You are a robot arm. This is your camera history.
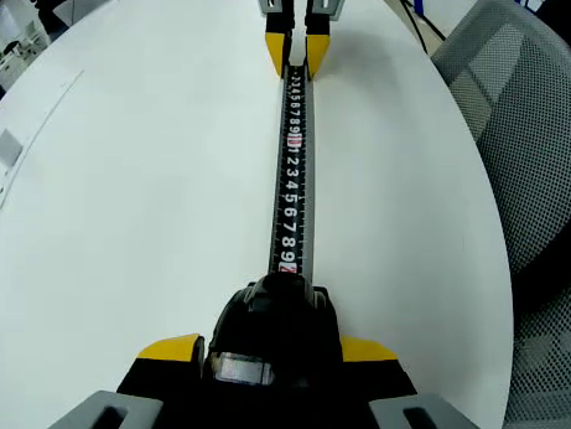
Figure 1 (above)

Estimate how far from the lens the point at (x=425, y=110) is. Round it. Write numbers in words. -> Twenty-three centimetres.
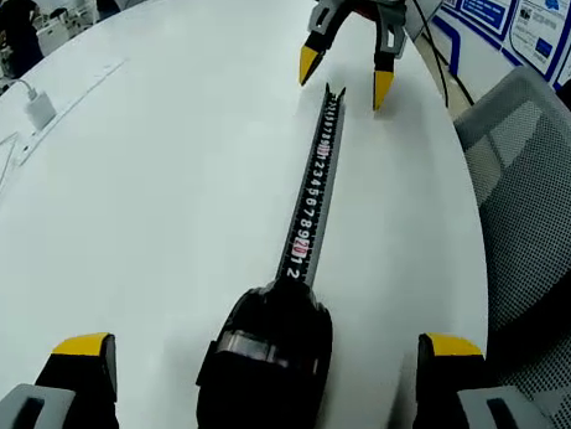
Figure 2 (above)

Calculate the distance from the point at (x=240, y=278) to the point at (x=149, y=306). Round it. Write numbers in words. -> Seven centimetres.
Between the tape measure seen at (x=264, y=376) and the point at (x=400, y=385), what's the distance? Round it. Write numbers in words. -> Fourteen centimetres.
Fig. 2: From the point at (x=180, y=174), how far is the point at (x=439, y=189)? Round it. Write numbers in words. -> Twenty-six centimetres.
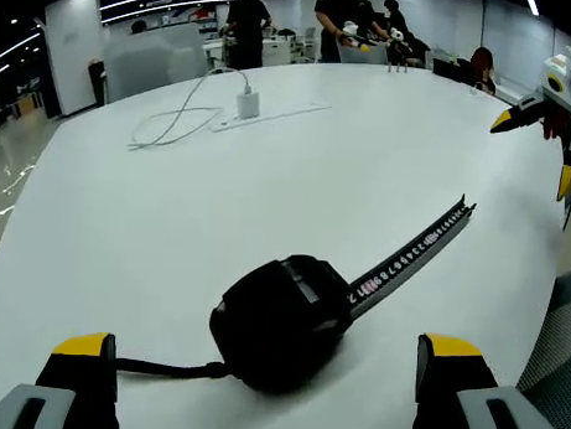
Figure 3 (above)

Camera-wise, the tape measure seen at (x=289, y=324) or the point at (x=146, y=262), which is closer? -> The tape measure seen at (x=289, y=324).
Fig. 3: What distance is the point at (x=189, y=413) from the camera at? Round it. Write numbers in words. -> Fourteen centimetres.
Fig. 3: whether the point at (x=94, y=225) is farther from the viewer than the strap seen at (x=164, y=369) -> Yes.
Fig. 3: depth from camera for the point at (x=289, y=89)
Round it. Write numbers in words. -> Seventy-four centimetres.
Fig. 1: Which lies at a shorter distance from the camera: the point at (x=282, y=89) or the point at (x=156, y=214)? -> The point at (x=156, y=214).
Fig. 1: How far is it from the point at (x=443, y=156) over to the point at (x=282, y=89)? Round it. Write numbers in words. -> Sixteen centimetres.
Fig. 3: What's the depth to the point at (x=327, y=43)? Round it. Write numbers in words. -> One hundred thirty-one centimetres.
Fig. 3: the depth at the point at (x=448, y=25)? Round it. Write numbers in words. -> Three hundred sixty-one centimetres.
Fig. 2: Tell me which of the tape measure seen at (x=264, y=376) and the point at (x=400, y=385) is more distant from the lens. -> The point at (x=400, y=385).
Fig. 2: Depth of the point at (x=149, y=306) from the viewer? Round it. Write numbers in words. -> Sixteen centimetres.
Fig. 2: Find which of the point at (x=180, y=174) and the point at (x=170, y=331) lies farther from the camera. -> The point at (x=180, y=174).
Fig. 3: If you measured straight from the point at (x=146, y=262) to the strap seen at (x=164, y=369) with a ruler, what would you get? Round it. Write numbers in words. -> Thirteen centimetres.
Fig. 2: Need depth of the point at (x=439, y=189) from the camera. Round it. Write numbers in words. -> Twenty-four centimetres.
